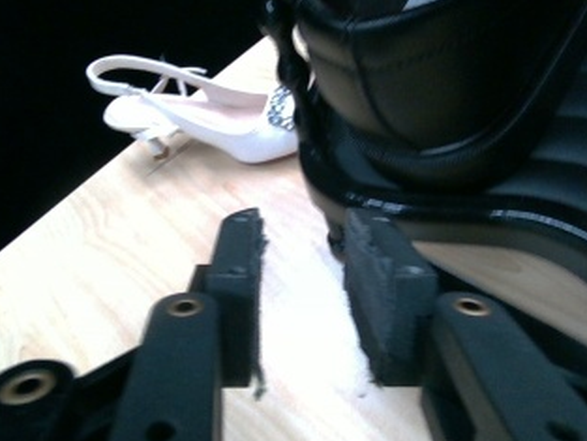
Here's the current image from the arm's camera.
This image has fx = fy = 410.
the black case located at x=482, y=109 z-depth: 5.4 inches
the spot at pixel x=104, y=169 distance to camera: 17.9 inches
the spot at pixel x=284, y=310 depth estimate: 11.2 inches
